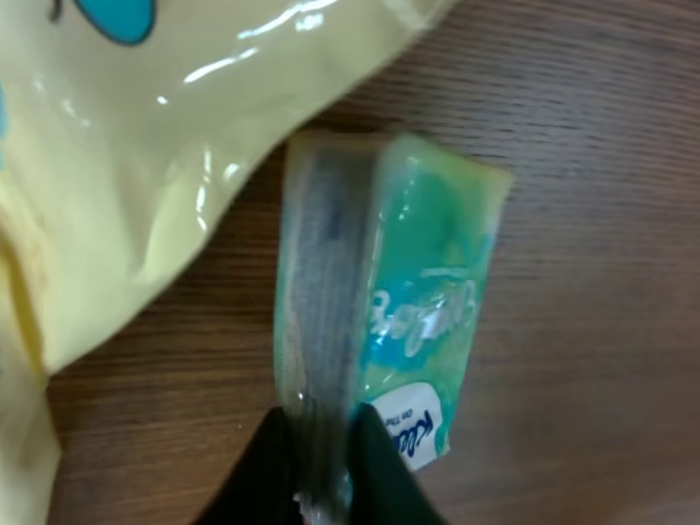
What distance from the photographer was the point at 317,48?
103 mm

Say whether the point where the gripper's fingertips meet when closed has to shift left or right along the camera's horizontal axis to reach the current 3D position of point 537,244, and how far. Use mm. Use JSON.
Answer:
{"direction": "right", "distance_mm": 64}

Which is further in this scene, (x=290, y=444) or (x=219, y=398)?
(x=219, y=398)

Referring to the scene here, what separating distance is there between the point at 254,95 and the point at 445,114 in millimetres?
48

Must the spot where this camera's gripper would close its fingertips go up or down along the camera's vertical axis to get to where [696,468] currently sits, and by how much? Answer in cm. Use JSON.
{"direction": "down", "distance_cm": 7.8}

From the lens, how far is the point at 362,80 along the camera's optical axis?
0.356 ft

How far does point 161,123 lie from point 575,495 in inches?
9.68

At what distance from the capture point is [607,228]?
15.7cm

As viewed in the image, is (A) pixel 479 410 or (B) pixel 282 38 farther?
(A) pixel 479 410

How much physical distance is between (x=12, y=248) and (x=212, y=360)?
56 millimetres

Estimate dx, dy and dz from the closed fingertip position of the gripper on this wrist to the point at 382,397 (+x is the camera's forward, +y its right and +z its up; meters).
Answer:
(0.019, 0.014, 0.002)

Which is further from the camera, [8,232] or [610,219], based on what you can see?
[610,219]

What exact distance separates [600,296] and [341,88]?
12.1 cm

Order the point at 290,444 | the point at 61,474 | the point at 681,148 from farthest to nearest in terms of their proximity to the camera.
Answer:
1. the point at 681,148
2. the point at 61,474
3. the point at 290,444

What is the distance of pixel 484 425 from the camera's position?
0.599 feet

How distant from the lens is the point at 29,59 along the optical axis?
0.083 meters

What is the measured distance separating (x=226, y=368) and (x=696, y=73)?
15.8 centimetres

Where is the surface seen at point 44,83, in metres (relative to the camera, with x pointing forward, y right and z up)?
(0.085, -0.058, 0.034)

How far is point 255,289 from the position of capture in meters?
0.123

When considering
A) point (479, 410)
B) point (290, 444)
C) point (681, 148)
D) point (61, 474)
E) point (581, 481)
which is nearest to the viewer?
point (290, 444)

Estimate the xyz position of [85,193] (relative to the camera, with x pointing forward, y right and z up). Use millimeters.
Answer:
(94, -55, 14)

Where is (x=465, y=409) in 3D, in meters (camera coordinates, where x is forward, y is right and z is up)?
(0.174, 0.042, -0.053)

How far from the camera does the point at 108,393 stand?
0.121 meters

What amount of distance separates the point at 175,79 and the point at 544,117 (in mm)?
94

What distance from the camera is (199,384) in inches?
5.11

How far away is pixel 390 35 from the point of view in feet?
0.346

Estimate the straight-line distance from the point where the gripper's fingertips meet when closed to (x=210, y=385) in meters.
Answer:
0.049
